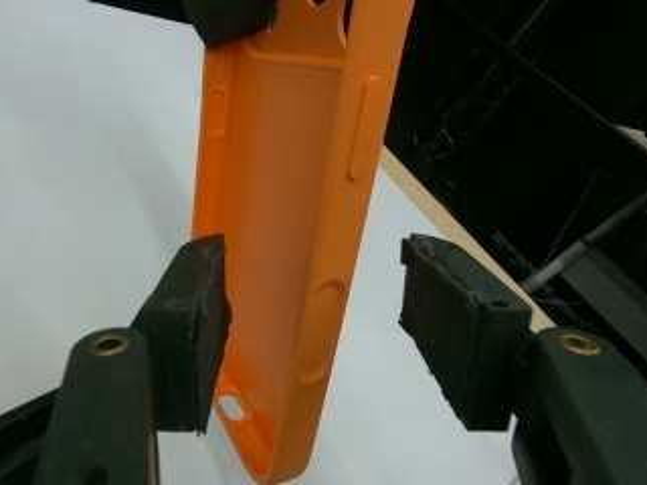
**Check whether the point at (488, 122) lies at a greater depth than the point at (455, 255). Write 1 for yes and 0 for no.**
1

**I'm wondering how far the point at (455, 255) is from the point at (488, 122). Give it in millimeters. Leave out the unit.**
2041

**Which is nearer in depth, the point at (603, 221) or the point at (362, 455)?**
point at (362, 455)

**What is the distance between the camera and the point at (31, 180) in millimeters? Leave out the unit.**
252

